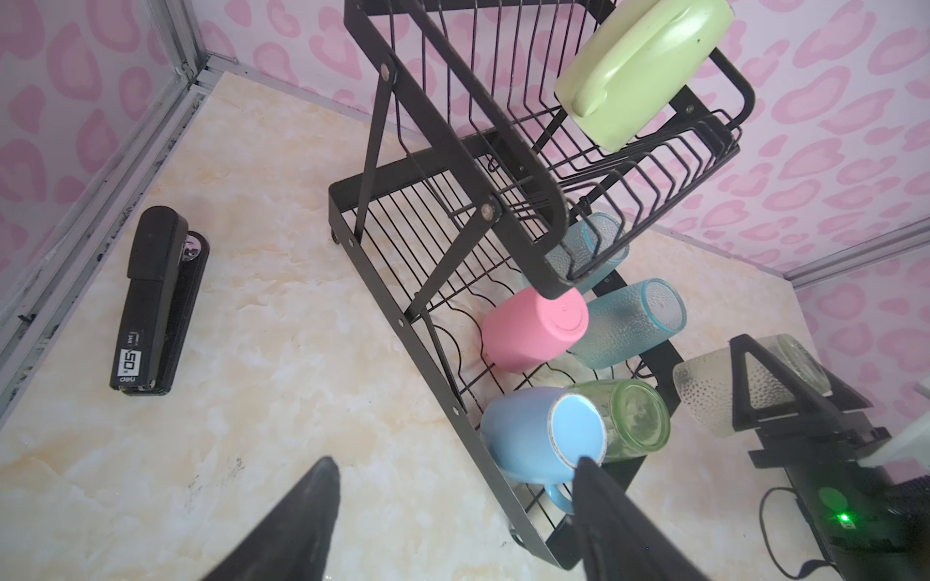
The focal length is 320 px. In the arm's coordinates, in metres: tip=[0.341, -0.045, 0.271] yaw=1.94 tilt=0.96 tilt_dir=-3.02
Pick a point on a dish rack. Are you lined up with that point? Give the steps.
Dish rack: pixel (476, 219)
Spot straight below the gripper: (360, 466)
Offset right in the image ≈ 0.026 m
Offset up in the image ≈ 0.114 m
Image right, in the arm's axes = (cos(yaw), sin(yaw)) = (cos(1.94), sin(1.94)) = (-0.361, 0.933)
Image up, in the arm's axes = (-sin(yaw), cos(yaw)) = (-0.933, -0.361)
Move = offset right × image right + offset up × image up = 0.026 × (-0.361, 0.933) + 0.114 × (-0.933, -0.361) = (-0.116, -0.017) m
New position = tip + move = (0.341, -0.045) + (-0.116, -0.017) = (0.225, -0.062) m
Length of the move = √((-0.116)² + (-0.017)²) = 0.117 m
Lined up (within 0.02 m)? 0.117 ≥ 0.02, so no
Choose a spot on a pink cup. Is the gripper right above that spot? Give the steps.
Pink cup: pixel (531, 328)
Spot straight below the gripper: (360, 466)
Offset right in the image ≈ 0.133 m
Offset up in the image ≈ 0.108 m
Image right, in the arm's axes = (cos(yaw), sin(yaw)) = (cos(1.94), sin(1.94)) = (-0.361, 0.933)
Image up, in the arm's axes = (-sin(yaw), cos(yaw)) = (-0.933, -0.361)
Move = offset right × image right + offset up × image up = 0.133 × (-0.361, 0.933) + 0.108 × (-0.933, -0.361) = (-0.149, 0.085) m
New position = tip + move = (0.341, -0.045) + (-0.149, 0.085) = (0.192, 0.040) m
Length of the move = √((-0.149)² + 0.085²) = 0.172 m
Lined up (within 0.02 m)? 0.172 ≥ 0.02, so no
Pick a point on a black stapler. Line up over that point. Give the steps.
Black stapler: pixel (169, 255)
Spot straight below the gripper: (360, 466)
Offset right in the image ≈ -0.182 m
Offset up in the image ≈ 0.155 m
Image right, in the arm's axes = (cos(yaw), sin(yaw)) = (cos(1.94), sin(1.94)) = (-0.361, 0.933)
Image up, in the arm's axes = (-sin(yaw), cos(yaw)) = (-0.933, -0.361)
Move = offset right × image right + offset up × image up = -0.182 × (-0.361, 0.933) + 0.155 × (-0.933, -0.361) = (-0.079, -0.226) m
New position = tip + move = (0.341, -0.045) + (-0.079, -0.226) = (0.262, -0.271) m
Length of the move = √((-0.079)² + (-0.226)²) = 0.239 m
Lined up to begin with (within 0.02 m)? 0.239 ≥ 0.02, so no
